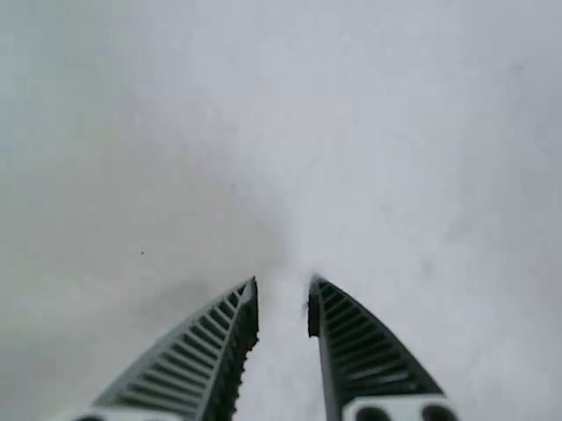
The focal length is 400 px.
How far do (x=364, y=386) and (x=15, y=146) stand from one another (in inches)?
5.81

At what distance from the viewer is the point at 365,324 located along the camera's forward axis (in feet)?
0.341

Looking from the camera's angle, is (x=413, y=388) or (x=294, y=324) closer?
(x=413, y=388)

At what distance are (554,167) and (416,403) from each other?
134 millimetres

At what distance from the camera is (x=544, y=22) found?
0.166m

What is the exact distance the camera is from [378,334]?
0.326 feet

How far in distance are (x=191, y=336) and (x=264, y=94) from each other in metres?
0.098

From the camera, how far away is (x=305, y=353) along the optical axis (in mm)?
156

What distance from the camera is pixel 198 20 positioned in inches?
6.13

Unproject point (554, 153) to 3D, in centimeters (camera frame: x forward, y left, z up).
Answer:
(16.3, -11.2, 2.4)

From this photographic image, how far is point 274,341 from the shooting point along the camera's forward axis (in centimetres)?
15.5

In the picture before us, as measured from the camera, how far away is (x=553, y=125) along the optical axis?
16.4 centimetres

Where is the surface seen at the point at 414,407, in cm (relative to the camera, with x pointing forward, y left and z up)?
(7.7, -2.6, -3.8)

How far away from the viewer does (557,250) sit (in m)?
0.162

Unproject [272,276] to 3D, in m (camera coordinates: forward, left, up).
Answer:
(0.155, 0.003, -0.026)

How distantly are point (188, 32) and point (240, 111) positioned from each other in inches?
1.45

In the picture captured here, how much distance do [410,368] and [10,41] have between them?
0.177m

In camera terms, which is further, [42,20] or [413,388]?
[42,20]

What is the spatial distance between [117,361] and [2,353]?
4.2cm

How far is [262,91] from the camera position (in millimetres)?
157
